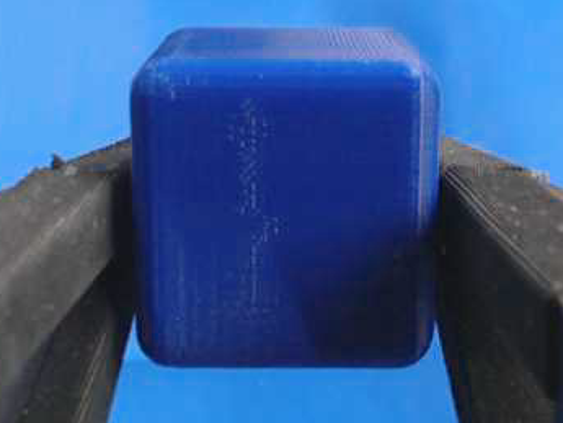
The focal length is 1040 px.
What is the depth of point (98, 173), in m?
0.136
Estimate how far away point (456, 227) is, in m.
0.132
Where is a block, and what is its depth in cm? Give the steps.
Location: (288, 193)
Opposite edges: (132, 197), (436, 197)
Apparent size = 436 − 132 = 304 px
Actual size ≈ 3.8 cm
Depth = focal length × actual size / apparent size = 1040 × 3.8 / 304 = 13.0 cm
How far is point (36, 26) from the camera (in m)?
0.574
